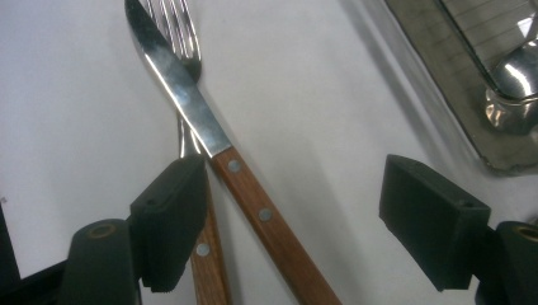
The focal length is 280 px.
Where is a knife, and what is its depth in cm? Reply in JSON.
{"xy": [312, 291], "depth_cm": 12.0}
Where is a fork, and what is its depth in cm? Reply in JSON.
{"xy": [173, 20], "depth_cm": 16.0}
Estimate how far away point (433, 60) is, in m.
0.145
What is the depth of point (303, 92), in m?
0.153
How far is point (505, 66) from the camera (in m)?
0.151
